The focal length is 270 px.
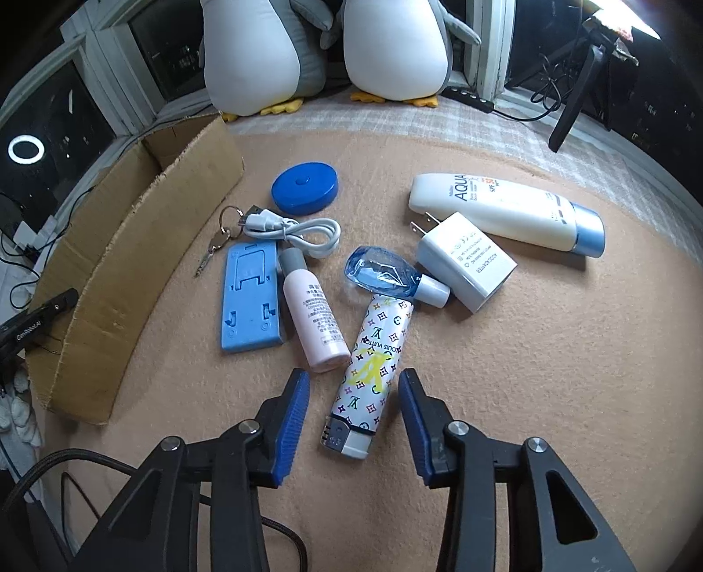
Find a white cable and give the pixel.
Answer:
(295, 231)

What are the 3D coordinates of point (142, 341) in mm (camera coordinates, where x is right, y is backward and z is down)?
(-158, -157, 26)

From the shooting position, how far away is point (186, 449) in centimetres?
6.4

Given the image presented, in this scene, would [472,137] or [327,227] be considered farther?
[472,137]

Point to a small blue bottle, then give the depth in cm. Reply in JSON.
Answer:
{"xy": [382, 273], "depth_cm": 14.2}

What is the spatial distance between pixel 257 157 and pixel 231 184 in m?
0.05

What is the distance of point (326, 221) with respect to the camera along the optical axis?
6.06 inches

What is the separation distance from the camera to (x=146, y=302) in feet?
0.51

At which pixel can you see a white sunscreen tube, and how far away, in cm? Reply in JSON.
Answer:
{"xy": [505, 211], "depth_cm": 13.9}

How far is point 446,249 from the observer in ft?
0.43

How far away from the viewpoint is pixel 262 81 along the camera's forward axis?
0.23m

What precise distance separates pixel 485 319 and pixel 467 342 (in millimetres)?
18

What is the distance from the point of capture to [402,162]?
0.20m

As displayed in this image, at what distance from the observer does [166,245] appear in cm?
15.7

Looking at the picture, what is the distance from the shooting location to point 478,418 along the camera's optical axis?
11.8cm

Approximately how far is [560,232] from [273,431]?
185mm

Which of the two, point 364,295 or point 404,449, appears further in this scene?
point 364,295

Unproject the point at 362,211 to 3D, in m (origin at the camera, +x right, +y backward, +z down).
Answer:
(0.007, -0.179, -0.065)

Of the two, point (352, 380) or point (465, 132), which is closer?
point (352, 380)

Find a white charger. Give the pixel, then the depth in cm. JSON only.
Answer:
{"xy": [466, 260], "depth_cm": 12.9}

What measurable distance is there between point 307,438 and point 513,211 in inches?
6.83

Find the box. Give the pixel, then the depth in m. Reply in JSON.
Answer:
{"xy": [132, 247], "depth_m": 0.127}

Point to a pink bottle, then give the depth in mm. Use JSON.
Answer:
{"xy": [314, 324], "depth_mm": 128}
